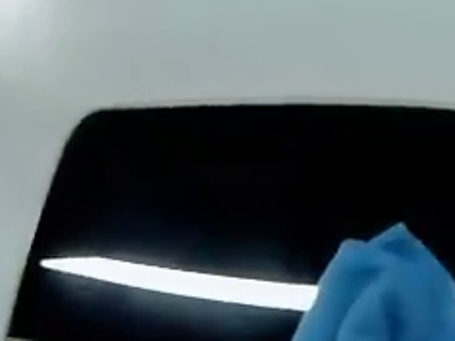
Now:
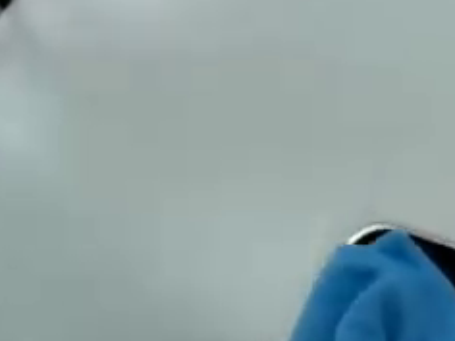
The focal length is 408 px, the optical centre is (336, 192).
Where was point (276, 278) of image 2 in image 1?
[46, 165]
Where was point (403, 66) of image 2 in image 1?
[125, 26]
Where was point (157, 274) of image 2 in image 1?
out of view
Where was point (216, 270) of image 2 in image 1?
[19, 175]
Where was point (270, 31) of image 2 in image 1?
[59, 36]
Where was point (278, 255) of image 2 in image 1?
[48, 152]
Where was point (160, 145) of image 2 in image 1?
out of view
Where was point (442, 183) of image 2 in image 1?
[132, 81]
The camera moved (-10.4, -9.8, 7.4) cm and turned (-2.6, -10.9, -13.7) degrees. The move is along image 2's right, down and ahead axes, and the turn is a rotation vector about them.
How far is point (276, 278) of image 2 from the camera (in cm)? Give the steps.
Same point in image 1: (46, 165)
Lens distortion: too large to triangulate
Depth ≈ 15.8 cm
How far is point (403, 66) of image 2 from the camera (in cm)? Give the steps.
Same point in image 1: (125, 26)
Lens distortion: too large to triangulate
Depth ≈ 19.2 cm
